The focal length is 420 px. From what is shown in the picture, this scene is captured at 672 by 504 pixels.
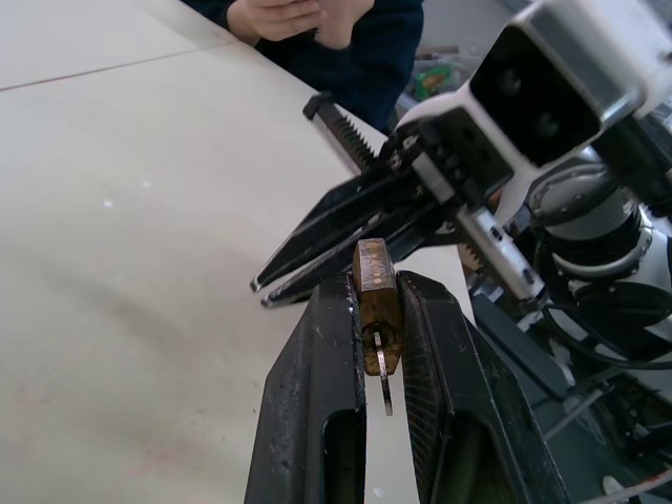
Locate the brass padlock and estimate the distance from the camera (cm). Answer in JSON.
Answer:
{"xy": [375, 289], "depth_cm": 9.1}

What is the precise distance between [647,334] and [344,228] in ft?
0.875

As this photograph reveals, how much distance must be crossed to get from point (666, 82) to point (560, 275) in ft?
0.670

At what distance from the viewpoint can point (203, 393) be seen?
0.564 feet

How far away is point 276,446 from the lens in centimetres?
5.7

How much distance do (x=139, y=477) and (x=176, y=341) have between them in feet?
0.192

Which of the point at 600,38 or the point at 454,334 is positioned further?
the point at 600,38

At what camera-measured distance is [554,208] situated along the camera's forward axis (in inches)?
9.58

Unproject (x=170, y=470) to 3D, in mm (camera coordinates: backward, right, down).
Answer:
(-143, -58, 76)

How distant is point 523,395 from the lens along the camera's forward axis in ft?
0.203

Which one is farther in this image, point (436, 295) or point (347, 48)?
point (347, 48)

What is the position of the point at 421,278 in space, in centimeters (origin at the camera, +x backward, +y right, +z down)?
(-9.0, 1.9, 0.6)

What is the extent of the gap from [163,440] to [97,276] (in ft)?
0.265

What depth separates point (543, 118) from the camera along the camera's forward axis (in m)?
0.122

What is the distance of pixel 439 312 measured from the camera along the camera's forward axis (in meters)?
0.075

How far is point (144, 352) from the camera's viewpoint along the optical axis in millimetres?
171

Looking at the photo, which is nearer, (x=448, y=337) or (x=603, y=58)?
(x=448, y=337)

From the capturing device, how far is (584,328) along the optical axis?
1.033 ft
